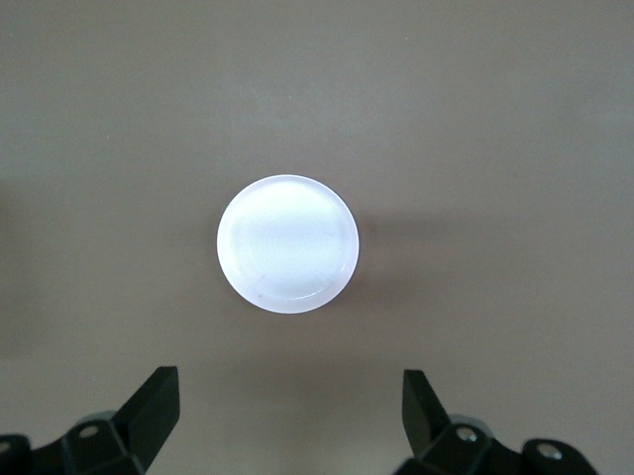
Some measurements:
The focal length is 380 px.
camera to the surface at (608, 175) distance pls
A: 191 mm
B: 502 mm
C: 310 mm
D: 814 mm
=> B
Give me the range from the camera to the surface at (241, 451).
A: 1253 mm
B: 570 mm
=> B
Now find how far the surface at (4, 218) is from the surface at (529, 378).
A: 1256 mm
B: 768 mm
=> B
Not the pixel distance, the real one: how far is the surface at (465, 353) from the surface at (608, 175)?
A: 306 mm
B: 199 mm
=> A
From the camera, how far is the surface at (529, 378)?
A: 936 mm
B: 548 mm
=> B
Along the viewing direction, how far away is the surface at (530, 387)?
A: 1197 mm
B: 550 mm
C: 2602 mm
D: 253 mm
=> B
